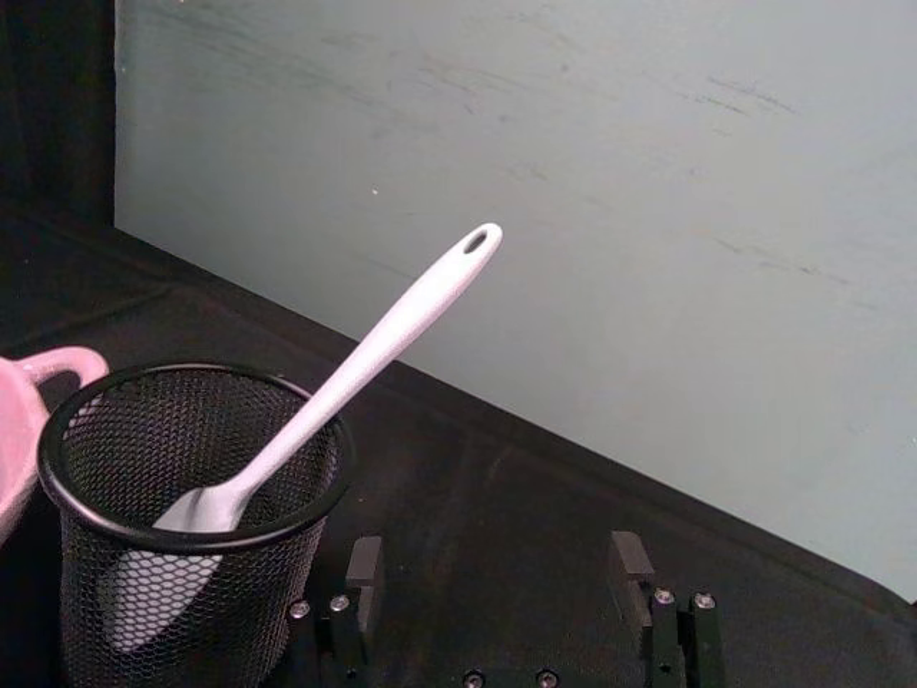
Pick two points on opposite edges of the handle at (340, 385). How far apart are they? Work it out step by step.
True size ≈ 12.9 cm
Edge pixels: (238, 488), (499, 226)
Apparent size = √((499 − 238)² + (488 − 226)²) = 370 px
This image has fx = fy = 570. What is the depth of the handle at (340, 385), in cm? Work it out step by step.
Depth = focal length × true size / apparent size = 570 × 12.9 / 370 = 19.9 cm
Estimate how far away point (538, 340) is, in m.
0.75
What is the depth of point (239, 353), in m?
0.40
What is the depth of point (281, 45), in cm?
71.1
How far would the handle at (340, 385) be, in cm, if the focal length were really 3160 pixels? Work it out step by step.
Depth = focal length × true size / apparent size = 3160 × 12.9 / 370 = 110.2 cm
